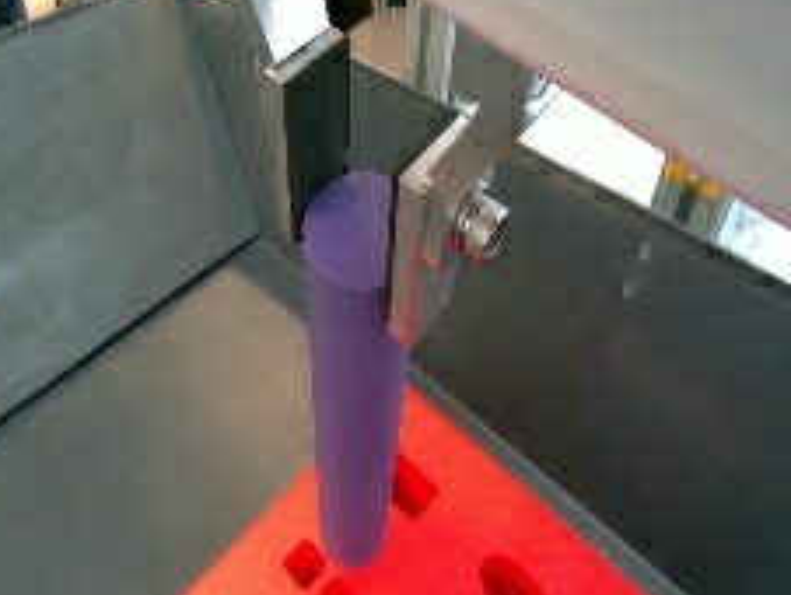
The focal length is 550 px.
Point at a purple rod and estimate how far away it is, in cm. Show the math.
Position in the image: (358, 372)
Edge pixels: (314, 372), (409, 366)
Apparent size = sqrt((409 - 314)^2 + (372 - 366)^2) = 95 px
Actual size ≈ 2.8 cm
Depth = focal length * actual size / apparent size = 550 * 2.8 / 95 = 16.2 cm
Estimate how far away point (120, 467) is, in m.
0.395
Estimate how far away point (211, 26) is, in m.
0.507
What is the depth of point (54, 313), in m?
0.445
